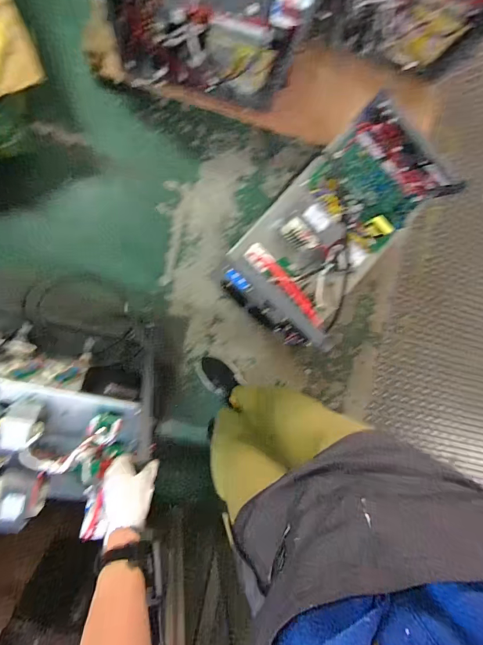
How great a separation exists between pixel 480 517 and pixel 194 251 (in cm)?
106.8

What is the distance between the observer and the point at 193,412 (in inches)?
48.02

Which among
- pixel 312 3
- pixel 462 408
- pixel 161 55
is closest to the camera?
pixel 312 3

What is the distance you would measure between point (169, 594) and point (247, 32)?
1.341m

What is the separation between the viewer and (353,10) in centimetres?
102.8

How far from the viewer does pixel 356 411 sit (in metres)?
1.281

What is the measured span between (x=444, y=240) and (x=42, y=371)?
143.5cm

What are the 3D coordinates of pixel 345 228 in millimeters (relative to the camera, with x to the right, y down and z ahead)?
(229, -206, 781)

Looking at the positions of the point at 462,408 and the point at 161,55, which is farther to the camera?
the point at 462,408

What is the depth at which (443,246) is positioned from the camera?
1424mm

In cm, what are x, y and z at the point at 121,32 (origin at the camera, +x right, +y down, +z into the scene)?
(-29.4, -70.7, 86.9)

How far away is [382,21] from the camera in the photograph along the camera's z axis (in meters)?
1.054

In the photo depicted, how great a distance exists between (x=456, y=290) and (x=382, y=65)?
0.833 m

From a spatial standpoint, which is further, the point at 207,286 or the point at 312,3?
the point at 207,286

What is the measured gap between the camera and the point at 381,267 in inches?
52.22

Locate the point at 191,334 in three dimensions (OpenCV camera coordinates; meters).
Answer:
(-0.171, 0.041, 1.222)

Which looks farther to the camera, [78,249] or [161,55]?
[78,249]

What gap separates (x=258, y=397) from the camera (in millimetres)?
925

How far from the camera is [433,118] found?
48.60 inches

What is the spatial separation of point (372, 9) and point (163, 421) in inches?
55.63

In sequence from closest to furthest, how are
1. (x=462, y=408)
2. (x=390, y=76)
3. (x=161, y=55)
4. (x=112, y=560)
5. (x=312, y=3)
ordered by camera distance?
1. (x=112, y=560)
2. (x=312, y=3)
3. (x=161, y=55)
4. (x=390, y=76)
5. (x=462, y=408)

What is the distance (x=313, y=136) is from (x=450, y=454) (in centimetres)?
130.9

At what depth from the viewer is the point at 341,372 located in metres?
1.287
